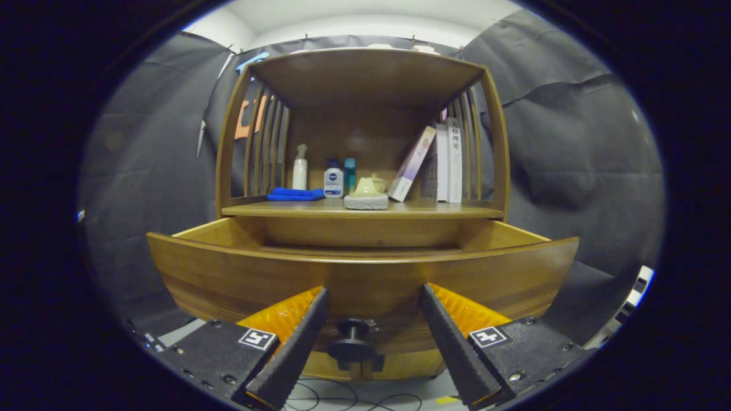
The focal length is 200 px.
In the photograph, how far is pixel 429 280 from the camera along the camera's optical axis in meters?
0.140

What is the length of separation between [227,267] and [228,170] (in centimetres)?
26.3

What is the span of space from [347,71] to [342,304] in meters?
0.521

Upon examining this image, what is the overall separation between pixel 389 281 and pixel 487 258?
86 mm

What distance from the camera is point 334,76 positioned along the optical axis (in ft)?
1.301

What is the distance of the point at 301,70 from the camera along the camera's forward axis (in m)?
0.346

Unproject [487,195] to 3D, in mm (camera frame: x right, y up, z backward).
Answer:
(650, 65, -920)

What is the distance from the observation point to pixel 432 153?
512mm

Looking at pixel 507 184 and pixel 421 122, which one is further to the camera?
pixel 421 122

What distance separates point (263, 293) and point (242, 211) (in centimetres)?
21.8

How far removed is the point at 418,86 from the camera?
43.6cm

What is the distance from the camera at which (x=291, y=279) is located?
139 mm

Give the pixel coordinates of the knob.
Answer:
(352, 345)

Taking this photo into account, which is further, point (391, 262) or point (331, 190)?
point (331, 190)

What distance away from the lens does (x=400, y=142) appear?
62.8 cm

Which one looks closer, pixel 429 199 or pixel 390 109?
pixel 429 199

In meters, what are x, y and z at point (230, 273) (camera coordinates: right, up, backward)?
(-0.124, -0.070, -0.139)

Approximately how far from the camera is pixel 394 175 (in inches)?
25.19

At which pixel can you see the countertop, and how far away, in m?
[363, 210], 0.308 m
